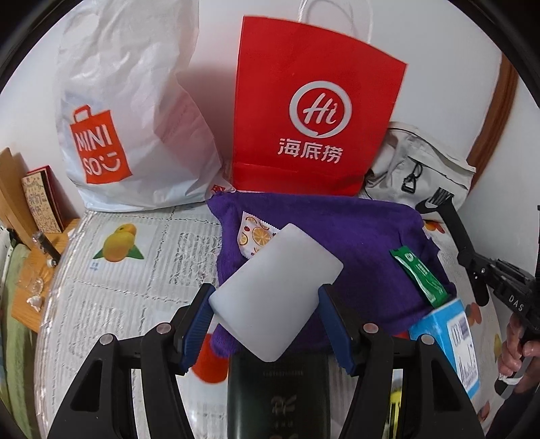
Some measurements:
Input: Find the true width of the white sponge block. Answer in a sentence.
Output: The span of the white sponge block from edge to edge is 51 mm.
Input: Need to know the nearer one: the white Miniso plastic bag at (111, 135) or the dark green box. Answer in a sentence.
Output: The nearer to the camera, of the white Miniso plastic bag at (111, 135) and the dark green box, is the dark green box.
